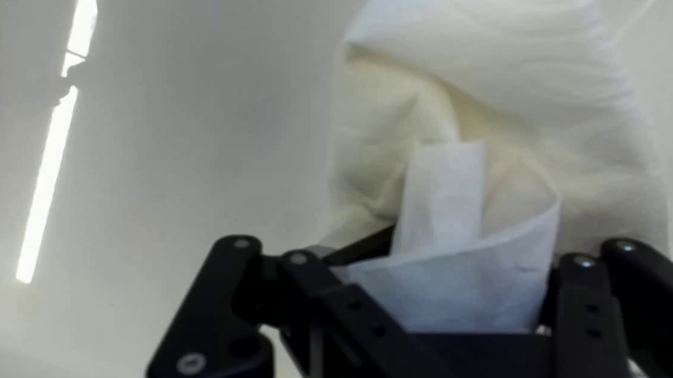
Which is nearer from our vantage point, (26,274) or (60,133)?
(60,133)

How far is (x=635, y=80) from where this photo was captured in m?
0.139

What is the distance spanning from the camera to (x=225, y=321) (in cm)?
9.5

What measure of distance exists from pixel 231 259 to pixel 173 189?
3.21 inches

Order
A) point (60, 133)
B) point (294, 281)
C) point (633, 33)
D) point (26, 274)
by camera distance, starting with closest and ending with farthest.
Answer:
1. point (294, 281)
2. point (633, 33)
3. point (60, 133)
4. point (26, 274)

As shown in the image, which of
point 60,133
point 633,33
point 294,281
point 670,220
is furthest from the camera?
point 60,133

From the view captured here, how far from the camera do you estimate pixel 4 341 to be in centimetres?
26.8

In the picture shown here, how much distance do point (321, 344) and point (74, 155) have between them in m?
0.151

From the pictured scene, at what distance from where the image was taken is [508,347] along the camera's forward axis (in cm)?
9.2

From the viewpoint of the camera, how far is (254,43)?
0.151 m

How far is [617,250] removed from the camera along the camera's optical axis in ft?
0.401

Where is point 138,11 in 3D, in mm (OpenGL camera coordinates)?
(-69, 62, -151)

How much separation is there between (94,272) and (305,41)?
165mm

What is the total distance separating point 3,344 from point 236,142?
224 millimetres

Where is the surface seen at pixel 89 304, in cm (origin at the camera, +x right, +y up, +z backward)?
(-13.5, -6.3, -23.8)

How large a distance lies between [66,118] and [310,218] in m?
0.109

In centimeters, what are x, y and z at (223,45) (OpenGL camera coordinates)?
(-4.0, 5.1, -15.3)

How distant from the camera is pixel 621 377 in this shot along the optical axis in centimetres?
7.4

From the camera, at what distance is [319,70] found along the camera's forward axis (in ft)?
0.502

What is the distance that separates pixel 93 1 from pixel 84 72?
0.092 ft

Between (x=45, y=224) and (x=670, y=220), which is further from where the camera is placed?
(x=45, y=224)

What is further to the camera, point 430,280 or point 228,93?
point 228,93

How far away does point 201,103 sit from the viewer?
0.545 ft
